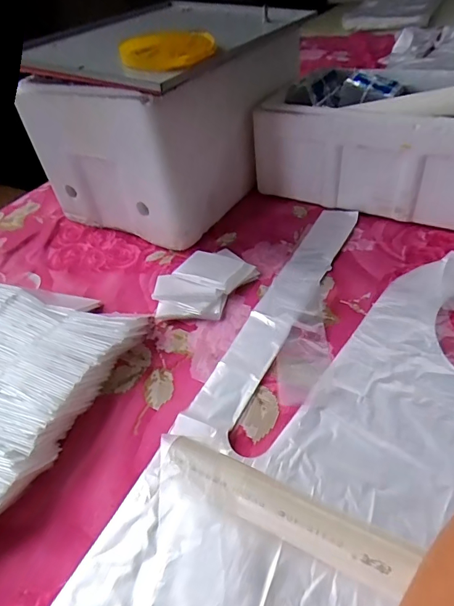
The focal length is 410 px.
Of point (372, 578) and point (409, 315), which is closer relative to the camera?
point (372, 578)

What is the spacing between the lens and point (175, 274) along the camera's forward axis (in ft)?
1.884

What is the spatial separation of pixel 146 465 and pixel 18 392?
0.152 meters

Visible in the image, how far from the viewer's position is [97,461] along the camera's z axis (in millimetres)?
408

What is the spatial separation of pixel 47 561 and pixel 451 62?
151.9 cm

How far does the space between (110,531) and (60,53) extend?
667mm

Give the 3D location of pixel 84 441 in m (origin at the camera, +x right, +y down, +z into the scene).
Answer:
(-0.147, 0.143, 0.425)

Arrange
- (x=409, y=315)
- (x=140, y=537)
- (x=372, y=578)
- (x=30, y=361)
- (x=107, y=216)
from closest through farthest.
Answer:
(x=372, y=578) → (x=140, y=537) → (x=30, y=361) → (x=409, y=315) → (x=107, y=216)

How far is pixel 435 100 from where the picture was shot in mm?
542

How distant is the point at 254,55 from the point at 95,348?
0.452 meters

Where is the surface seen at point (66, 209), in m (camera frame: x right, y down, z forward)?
(-0.278, -0.162, 0.717)

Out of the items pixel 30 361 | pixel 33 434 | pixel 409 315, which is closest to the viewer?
pixel 33 434

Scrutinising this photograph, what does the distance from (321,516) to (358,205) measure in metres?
0.489

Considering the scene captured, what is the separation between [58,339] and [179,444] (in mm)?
195

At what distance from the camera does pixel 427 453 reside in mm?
376

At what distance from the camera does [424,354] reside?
456 mm

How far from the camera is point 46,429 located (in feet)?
1.303

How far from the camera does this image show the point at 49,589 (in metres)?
0.332

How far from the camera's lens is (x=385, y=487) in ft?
1.190

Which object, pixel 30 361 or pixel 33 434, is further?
pixel 30 361

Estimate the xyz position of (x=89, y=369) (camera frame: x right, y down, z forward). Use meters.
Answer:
(-0.148, 0.071, 0.444)

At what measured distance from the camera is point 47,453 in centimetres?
39.6
